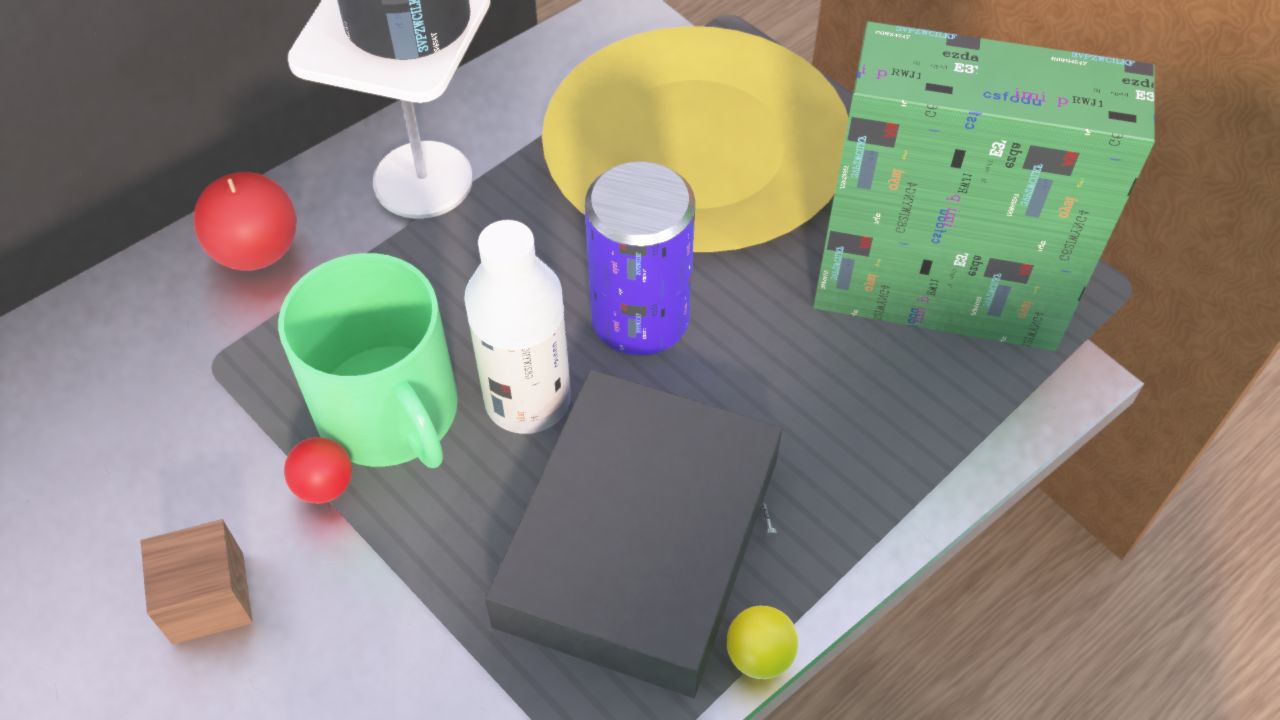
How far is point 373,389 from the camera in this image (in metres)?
0.72

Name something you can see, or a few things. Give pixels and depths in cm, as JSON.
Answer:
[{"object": "mug", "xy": [365, 337], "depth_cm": 82.8}, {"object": "box", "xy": [636, 532], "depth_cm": 72.1}]

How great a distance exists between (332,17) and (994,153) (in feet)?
1.37

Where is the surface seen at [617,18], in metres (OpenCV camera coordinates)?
(-0.018, -0.276, 1.029)

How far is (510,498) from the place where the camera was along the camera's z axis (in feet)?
2.56

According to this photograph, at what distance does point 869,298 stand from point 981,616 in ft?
2.19

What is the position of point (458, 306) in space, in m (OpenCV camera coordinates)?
(-0.123, -0.036, 0.864)

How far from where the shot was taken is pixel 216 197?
2.763 feet

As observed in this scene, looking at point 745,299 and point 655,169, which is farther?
point 745,299

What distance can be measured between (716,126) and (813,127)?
72 mm

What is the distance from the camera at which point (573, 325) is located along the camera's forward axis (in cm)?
85.5

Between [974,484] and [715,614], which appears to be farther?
[974,484]

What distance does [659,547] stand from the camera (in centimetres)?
71.6

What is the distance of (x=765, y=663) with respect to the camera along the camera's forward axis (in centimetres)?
69.0

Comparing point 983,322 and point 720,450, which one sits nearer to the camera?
point 720,450

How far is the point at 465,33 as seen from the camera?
0.80 meters

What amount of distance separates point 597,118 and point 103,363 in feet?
1.27

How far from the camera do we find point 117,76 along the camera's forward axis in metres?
0.99
